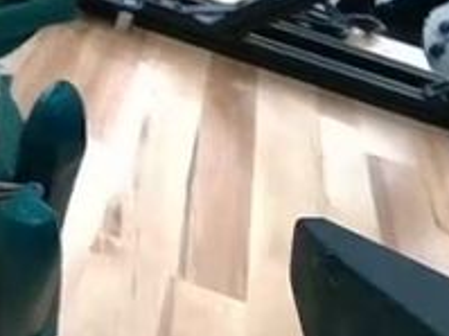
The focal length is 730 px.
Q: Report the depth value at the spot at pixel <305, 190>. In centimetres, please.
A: 53.1
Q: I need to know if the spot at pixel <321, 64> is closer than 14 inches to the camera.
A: No.
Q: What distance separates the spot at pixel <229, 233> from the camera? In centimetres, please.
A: 45.8
